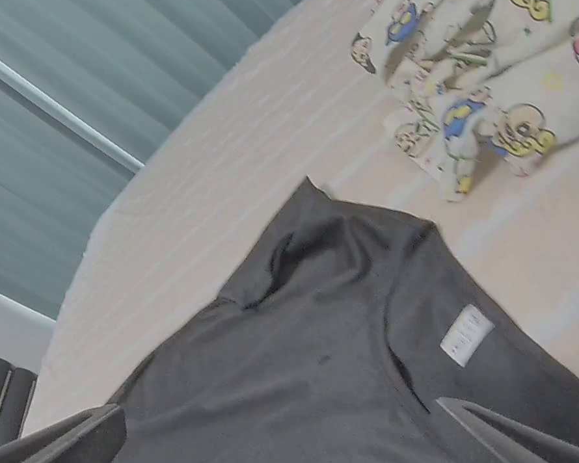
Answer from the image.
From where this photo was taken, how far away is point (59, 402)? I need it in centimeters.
60.9cm from the camera.
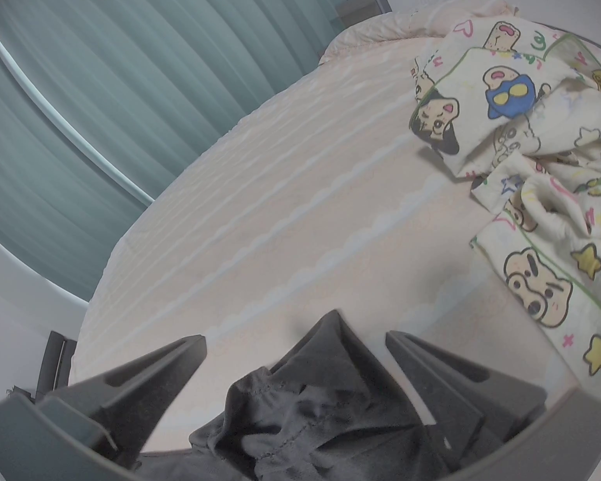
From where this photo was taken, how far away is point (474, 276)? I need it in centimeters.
10.3cm from the camera.
